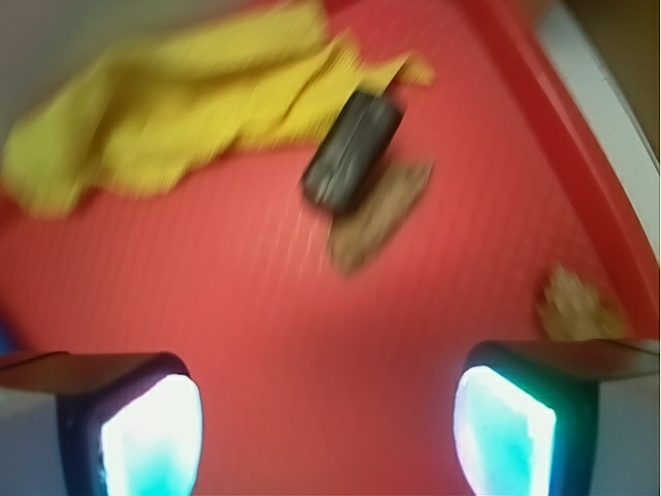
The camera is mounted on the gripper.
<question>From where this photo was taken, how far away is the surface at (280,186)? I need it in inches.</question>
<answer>6.5</answer>
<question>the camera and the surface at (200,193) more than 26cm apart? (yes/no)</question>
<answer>No</answer>
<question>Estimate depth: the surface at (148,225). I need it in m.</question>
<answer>0.169</answer>
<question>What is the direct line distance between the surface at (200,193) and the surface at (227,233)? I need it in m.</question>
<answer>0.024</answer>
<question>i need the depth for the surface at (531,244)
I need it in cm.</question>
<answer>15.6</answer>
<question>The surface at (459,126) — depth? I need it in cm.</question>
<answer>16.0</answer>
